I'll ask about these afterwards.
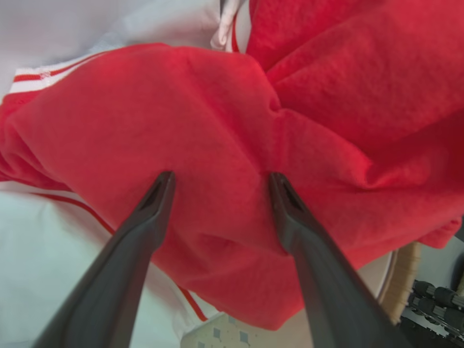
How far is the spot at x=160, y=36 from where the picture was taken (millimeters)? I'd estimate 127mm.
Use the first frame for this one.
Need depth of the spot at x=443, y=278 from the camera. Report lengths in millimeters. 453mm from the camera.
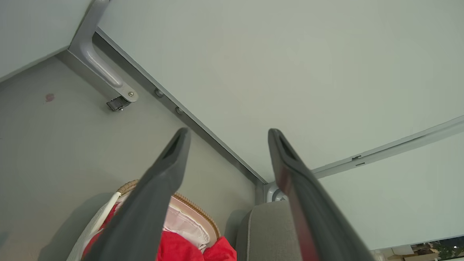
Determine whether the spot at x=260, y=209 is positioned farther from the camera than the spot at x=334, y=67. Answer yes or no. yes
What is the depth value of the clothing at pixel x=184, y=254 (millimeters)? Maybe 419mm.
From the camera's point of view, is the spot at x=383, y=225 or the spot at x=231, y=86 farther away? That's the spot at x=383, y=225.
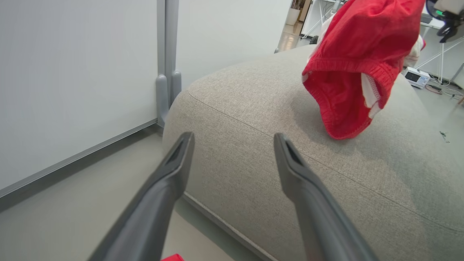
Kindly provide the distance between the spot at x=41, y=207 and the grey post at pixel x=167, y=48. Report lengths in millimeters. It's about 530mm.
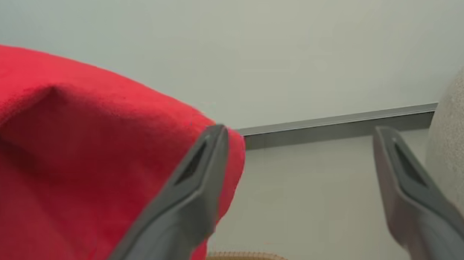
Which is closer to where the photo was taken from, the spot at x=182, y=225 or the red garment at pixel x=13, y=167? Closer: the spot at x=182, y=225
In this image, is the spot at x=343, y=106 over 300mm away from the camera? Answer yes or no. yes
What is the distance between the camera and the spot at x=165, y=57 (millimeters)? It's 697mm away.
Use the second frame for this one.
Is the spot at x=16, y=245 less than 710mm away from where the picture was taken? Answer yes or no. yes
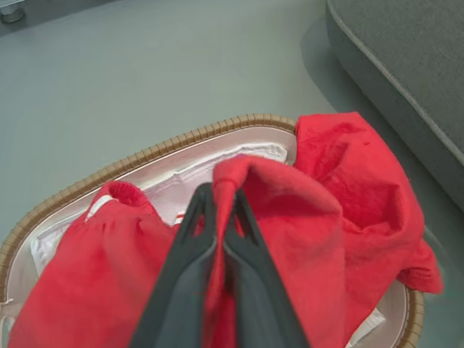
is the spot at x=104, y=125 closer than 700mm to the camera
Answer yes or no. yes
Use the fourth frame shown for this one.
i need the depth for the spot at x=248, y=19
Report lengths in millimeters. Approximately 618mm.
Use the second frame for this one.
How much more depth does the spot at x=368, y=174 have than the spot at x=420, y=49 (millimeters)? The gap is 365mm.
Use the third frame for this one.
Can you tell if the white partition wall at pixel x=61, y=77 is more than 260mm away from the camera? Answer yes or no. yes
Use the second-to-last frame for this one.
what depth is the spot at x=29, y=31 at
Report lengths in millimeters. I'd estimate 714mm.
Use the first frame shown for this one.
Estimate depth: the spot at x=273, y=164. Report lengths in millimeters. 111mm or so.
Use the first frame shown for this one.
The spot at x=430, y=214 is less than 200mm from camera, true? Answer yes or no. yes
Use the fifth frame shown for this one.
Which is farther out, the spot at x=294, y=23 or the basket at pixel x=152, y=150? That's the spot at x=294, y=23.
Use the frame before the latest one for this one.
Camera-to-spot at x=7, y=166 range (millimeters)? Around 190mm.
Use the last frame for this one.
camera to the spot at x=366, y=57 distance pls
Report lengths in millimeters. I'd estimate 420mm.
